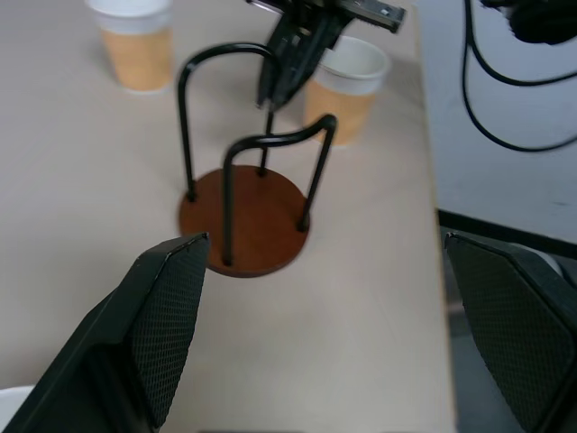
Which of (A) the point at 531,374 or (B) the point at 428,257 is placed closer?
(A) the point at 531,374

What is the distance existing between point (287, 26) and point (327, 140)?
0.084 meters

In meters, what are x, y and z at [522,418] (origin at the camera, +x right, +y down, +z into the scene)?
(0.046, 0.040, 0.069)

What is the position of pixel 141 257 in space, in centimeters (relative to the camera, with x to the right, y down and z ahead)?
(-3.2, 0.9, 7.8)

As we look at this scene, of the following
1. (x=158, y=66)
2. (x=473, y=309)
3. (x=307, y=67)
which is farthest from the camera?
(x=158, y=66)

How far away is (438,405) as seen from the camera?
22.8 centimetres

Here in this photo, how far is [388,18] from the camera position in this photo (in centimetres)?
20.7

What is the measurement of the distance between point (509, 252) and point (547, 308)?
0.058 feet

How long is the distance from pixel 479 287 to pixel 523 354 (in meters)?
0.020

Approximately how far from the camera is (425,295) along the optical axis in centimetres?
27.4

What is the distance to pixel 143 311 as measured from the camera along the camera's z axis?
63 mm

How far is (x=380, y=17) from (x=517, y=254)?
0.593 feet

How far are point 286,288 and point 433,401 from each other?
122mm

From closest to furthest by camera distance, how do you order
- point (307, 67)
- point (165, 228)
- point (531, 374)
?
point (531, 374) → point (307, 67) → point (165, 228)

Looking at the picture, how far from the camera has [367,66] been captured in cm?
32.9

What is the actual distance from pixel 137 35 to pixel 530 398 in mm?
381

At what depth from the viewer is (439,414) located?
0.225 metres

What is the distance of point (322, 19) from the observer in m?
0.214

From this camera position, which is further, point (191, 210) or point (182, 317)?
point (191, 210)

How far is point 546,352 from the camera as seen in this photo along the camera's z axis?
6.3 centimetres

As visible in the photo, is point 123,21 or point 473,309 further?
point 123,21

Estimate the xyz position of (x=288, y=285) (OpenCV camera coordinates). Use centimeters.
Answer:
(-0.1, 5.0, 26.0)

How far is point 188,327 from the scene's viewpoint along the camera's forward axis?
8.6 cm
